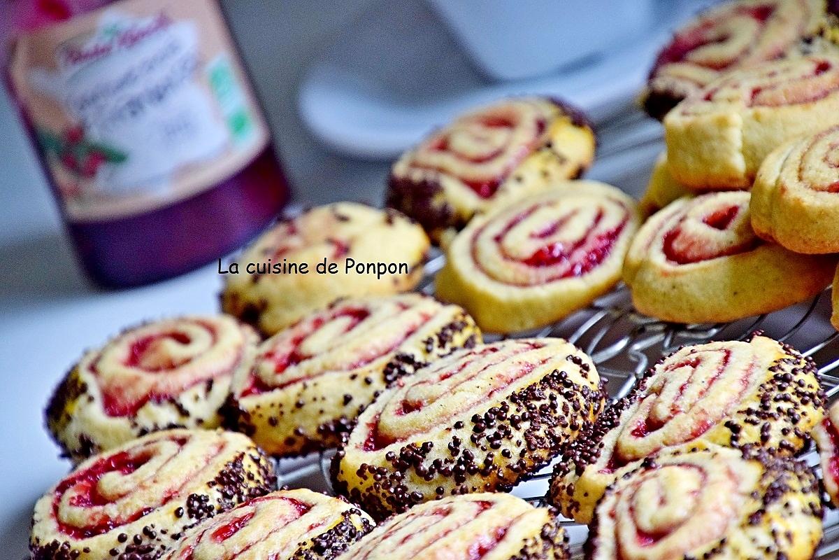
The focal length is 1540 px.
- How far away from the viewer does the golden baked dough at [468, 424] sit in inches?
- 12.5 in
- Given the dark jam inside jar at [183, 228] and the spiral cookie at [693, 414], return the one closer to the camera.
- the spiral cookie
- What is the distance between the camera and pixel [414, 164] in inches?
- 17.5 in
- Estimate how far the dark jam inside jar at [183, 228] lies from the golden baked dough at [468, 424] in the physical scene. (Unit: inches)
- 6.9 in
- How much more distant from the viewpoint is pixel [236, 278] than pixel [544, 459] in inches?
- 3.9 in
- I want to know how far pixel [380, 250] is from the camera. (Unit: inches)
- 16.1 in
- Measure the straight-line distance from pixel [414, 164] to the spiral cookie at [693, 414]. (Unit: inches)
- 6.6 in
